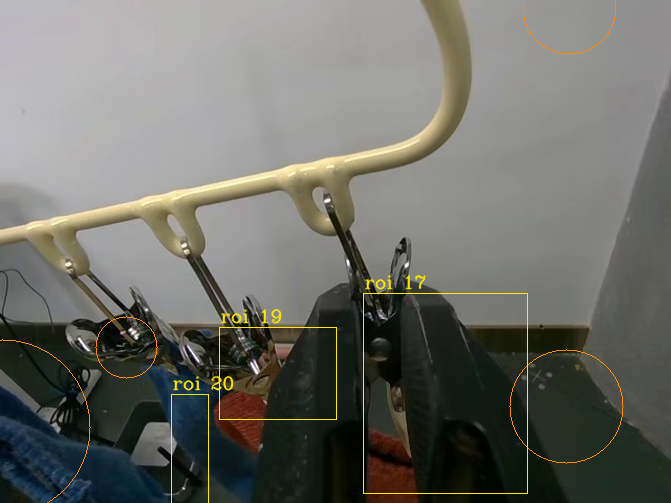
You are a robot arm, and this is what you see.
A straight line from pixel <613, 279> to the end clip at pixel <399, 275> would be 90 cm long.
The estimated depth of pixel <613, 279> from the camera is 81 cm.
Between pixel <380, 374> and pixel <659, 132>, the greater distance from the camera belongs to pixel <659, 132>.
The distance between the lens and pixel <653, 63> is 60 cm.
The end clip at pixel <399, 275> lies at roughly 10 cm from the camera.
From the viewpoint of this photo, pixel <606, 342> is 88 cm away.
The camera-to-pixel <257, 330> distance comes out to 12 cm.
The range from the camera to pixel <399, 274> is 10 cm.
